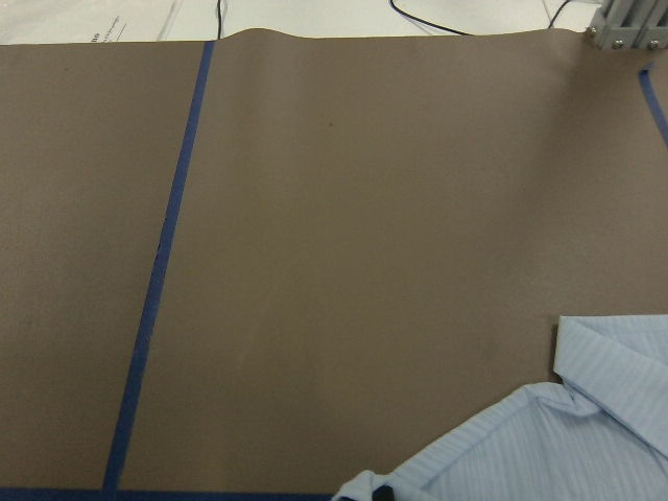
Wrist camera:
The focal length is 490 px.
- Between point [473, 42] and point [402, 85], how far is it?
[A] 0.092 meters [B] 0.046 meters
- A
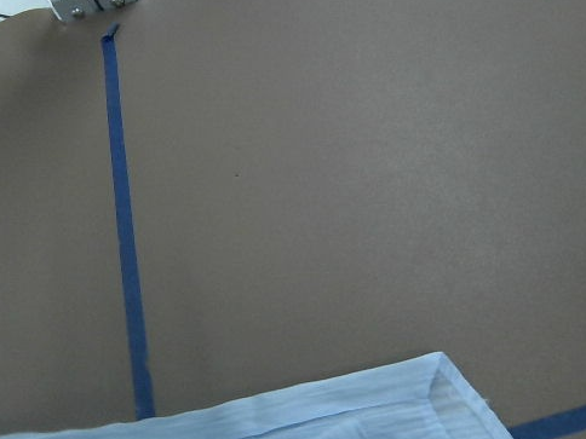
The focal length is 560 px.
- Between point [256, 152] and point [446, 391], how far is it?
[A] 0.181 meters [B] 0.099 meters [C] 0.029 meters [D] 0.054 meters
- A
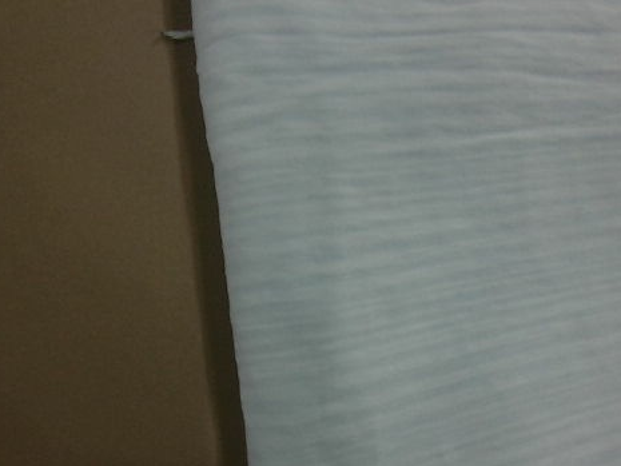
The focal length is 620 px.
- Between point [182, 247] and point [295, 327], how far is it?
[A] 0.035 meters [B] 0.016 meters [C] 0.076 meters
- A
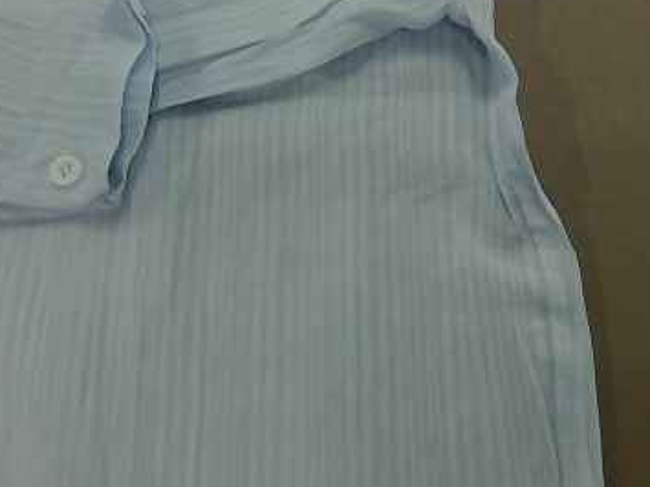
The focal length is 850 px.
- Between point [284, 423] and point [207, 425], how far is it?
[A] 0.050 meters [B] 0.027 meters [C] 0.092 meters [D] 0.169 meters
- B
